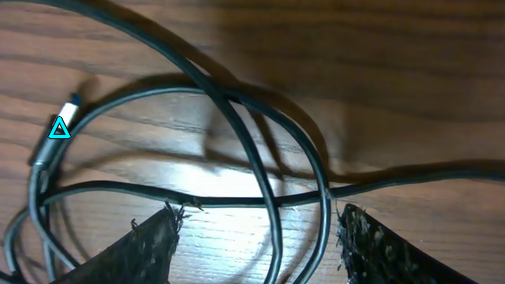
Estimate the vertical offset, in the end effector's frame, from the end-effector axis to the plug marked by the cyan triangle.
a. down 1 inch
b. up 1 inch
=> b
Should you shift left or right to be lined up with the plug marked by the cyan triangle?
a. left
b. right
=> a
